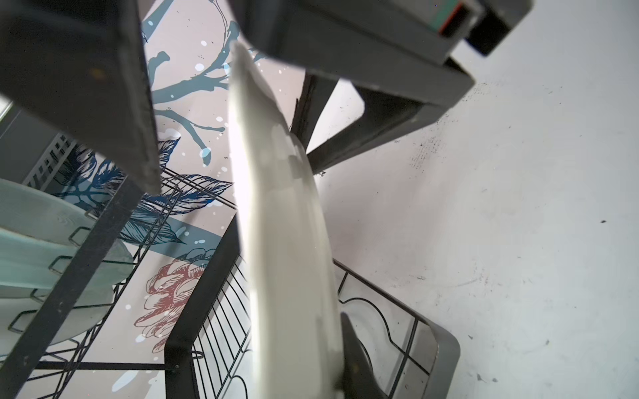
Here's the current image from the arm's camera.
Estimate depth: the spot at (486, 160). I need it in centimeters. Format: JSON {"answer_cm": 23.8}
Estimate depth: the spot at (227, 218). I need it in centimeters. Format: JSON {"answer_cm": 61.9}
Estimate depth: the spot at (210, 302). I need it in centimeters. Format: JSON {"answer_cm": 45.1}
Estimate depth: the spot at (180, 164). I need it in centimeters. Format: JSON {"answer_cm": 54.4}
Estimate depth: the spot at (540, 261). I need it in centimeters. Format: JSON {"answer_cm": 17.9}
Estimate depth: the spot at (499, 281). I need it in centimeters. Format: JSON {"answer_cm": 19.0}
